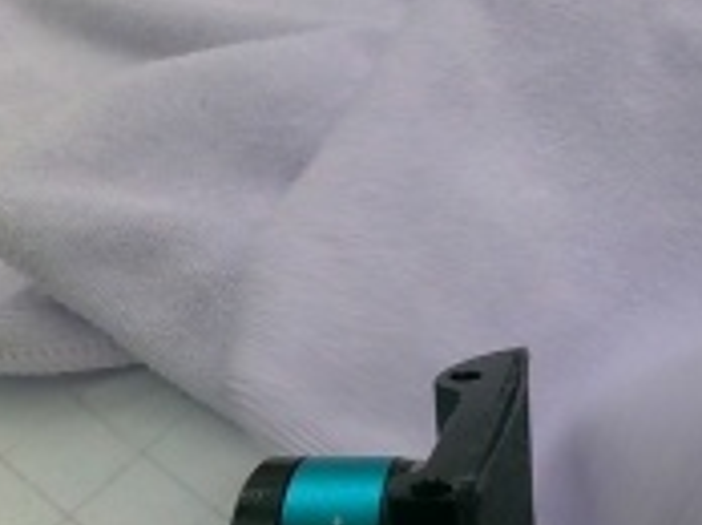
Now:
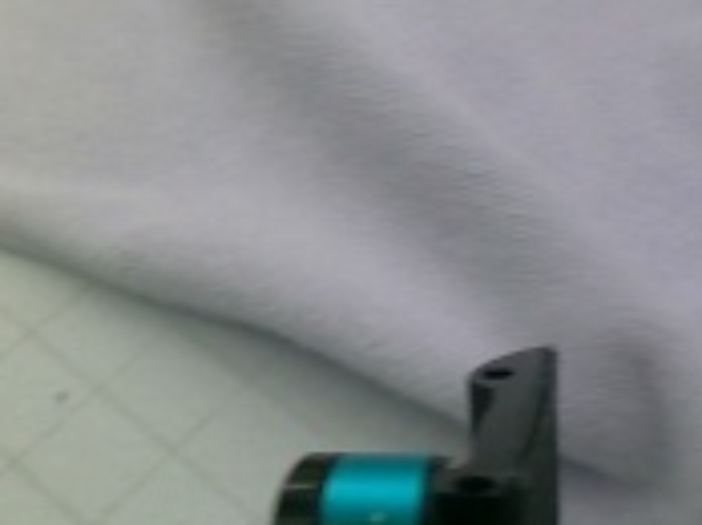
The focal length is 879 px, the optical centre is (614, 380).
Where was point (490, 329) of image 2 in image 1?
hidden
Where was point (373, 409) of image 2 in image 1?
out of view
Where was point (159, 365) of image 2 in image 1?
out of view
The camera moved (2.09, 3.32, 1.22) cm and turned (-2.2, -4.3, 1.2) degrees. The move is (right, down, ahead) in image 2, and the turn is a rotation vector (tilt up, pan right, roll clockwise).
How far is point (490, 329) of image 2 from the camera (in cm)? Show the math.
Match in image 1: hidden, so can't triangulate
Depth by eye ≈ 17.5 cm
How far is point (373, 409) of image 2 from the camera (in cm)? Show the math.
Match in image 1: out of view, so can't triangulate
Depth by eye ≈ 17.0 cm
